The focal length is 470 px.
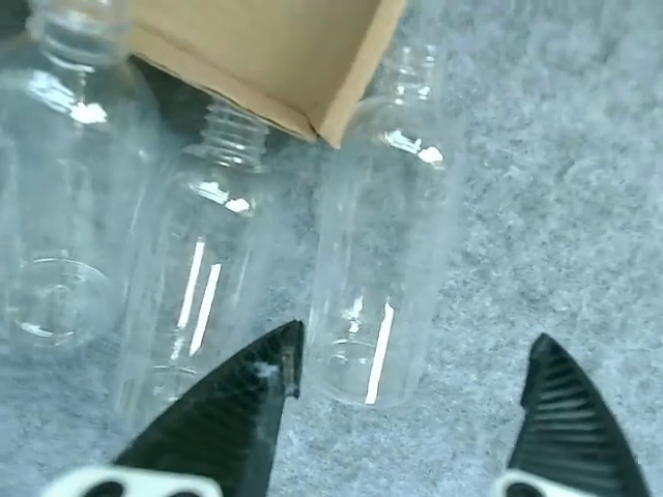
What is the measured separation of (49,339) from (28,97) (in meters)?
0.093

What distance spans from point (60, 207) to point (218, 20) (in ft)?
0.288

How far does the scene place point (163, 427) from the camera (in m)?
0.085

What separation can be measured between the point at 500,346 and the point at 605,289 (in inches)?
1.77

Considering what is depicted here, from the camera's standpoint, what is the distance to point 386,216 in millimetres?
171

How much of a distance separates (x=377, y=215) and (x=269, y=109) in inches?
2.36

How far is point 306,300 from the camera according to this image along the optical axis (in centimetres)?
18.2

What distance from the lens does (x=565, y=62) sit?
155 mm

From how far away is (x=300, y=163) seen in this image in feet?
0.541

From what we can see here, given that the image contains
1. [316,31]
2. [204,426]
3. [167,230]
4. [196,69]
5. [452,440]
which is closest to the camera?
[204,426]

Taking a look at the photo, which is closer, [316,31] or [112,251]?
[316,31]

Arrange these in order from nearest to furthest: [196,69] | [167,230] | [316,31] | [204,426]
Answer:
[204,426]
[196,69]
[316,31]
[167,230]

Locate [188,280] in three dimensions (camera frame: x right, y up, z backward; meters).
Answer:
(-0.060, -0.012, -0.179)

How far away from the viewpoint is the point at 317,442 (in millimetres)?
204

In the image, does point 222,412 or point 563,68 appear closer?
point 222,412

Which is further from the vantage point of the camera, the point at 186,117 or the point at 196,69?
the point at 186,117

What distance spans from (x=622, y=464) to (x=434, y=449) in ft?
0.458

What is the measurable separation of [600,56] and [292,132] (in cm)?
10.8

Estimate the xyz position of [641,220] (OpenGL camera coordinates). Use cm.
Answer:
(10.9, 1.1, -17.2)

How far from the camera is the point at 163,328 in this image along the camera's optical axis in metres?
0.186

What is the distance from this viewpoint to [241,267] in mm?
178

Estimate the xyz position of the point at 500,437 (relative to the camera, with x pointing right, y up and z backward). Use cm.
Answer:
(6.8, -8.1, -20.3)

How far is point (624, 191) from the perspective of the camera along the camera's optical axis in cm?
16.8
